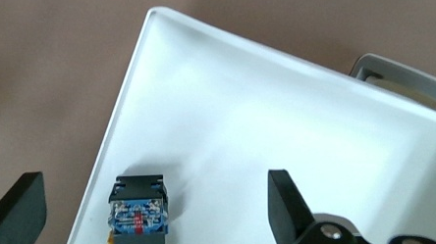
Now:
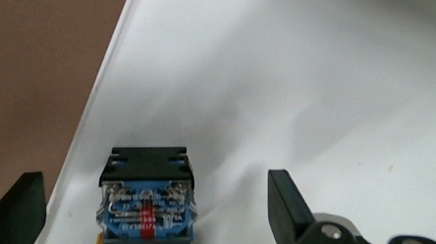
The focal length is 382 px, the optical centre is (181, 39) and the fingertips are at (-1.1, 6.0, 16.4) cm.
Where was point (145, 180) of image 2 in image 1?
[136, 199]
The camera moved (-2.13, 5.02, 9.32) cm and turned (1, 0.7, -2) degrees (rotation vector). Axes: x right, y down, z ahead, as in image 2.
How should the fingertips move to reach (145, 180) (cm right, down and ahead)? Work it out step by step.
Same point in image 1: (136, 199)
Lens distortion: small
Without the rotation = (136, 199) rotated by (-1, -0.7, 2) degrees = (125, 205)
Disparity in y = 205 - 180 = 25 px
Pixels from centre = 205 - 39 = 166 px
Depth = (focal length * move down - pixels from centre * move ahead) / disparity = (382 * 5.02 - 166 * 9.32) / 25 = (1917.64 - 1547.12) / 25 = 370.52 / 25 = 14.8 cm
Right of the camera = (x - centre x) * depth / focal length = (145 - 181) * 14.8 / 382 = -1.4 cm
Down from the camera = (y - centre y) * depth / focal length = (180 - 39) * 14.8 / 382 = 5.5 cm
Offset = (right, down, depth) - fingertips = (-1.4, 5.5, 14.8) - (-1.1, 6.0, 16.4) = (-0.3, -0.5, -1.6) cm
Would the fingertips close on that exact spot? yes
